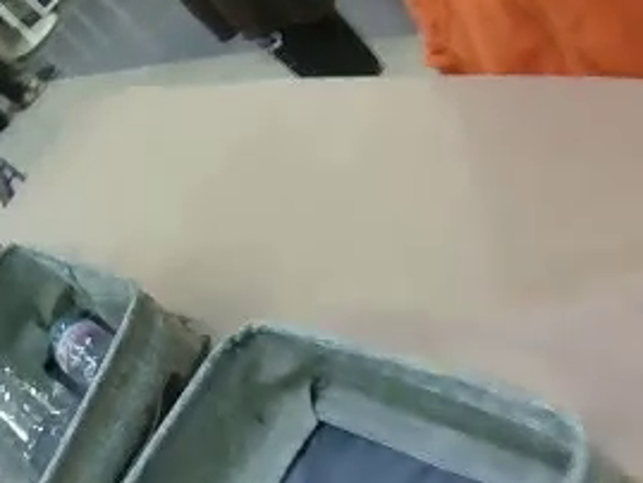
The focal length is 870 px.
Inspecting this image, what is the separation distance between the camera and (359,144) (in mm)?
789

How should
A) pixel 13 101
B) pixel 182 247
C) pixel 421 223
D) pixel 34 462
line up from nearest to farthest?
pixel 421 223, pixel 34 462, pixel 182 247, pixel 13 101

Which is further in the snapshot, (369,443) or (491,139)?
(491,139)

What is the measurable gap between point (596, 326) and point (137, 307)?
32.6 cm

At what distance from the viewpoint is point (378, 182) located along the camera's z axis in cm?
73.3

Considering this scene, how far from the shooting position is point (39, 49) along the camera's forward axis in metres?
5.043

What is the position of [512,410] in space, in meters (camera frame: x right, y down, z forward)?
(0.097, 0.081, 0.418)

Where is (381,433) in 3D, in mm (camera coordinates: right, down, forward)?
(40, 123, 550)

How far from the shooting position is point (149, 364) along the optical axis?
636mm

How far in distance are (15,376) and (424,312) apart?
46.0cm

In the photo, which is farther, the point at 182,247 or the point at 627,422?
the point at 182,247

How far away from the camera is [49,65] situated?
471.0 cm

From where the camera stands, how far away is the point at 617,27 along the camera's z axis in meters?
0.602

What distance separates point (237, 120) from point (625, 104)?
0.465 metres

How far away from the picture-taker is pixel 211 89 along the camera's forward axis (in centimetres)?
104.3

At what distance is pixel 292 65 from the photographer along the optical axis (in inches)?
74.41

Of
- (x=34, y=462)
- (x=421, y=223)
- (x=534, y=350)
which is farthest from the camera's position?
(x=34, y=462)

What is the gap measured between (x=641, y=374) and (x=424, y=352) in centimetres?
16.0

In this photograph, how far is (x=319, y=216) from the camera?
0.755m

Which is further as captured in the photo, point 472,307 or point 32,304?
point 32,304

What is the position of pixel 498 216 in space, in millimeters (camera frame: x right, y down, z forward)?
(129, -20, 624)

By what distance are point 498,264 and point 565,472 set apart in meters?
0.187

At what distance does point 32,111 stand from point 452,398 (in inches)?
170.70
